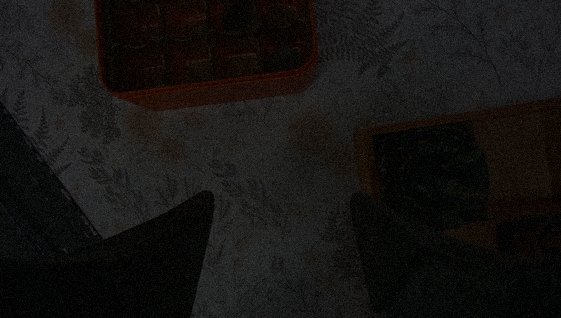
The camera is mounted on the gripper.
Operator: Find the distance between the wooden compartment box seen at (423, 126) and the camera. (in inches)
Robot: 9.0 in
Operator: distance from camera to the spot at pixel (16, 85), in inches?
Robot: 12.1 in
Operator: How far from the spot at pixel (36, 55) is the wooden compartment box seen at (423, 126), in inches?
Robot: 15.7 in
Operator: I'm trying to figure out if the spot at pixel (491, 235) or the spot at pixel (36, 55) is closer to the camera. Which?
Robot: the spot at pixel (491, 235)
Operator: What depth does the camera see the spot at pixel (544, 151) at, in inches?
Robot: 10.4 in
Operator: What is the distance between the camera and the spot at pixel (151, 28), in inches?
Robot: 11.0 in
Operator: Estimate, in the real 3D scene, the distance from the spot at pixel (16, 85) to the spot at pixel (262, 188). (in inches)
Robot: 11.5 in
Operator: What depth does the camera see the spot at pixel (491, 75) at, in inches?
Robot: 10.8 in
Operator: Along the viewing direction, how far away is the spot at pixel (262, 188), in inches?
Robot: 11.3 in
